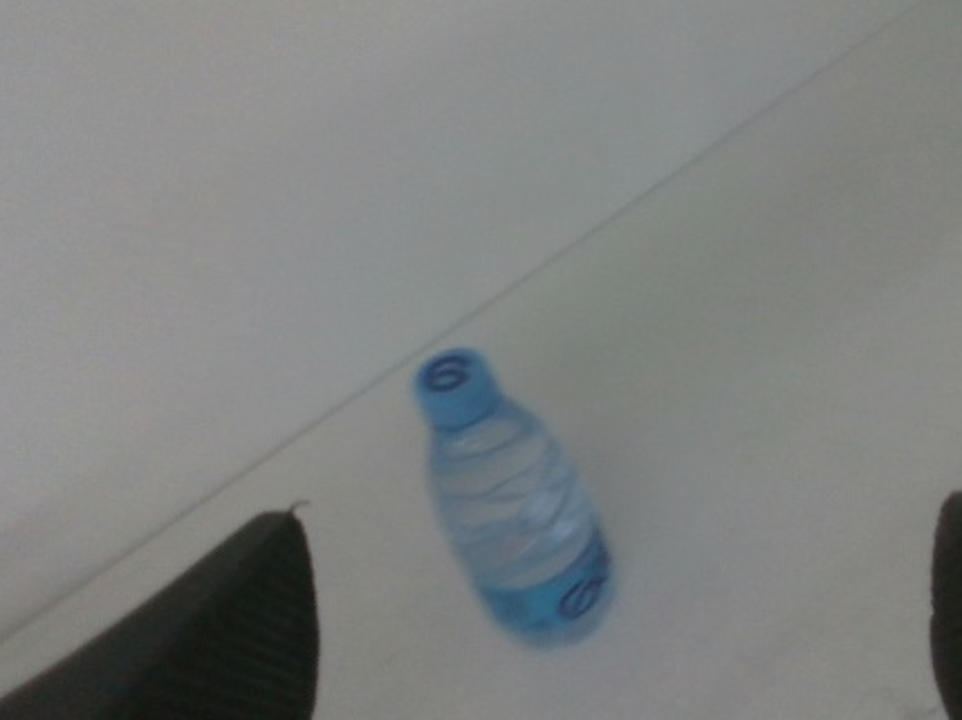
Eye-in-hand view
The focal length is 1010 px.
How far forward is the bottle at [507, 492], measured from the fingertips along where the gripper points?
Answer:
It's 9.9 in.
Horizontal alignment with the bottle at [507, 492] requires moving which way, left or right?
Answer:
Left, I think.
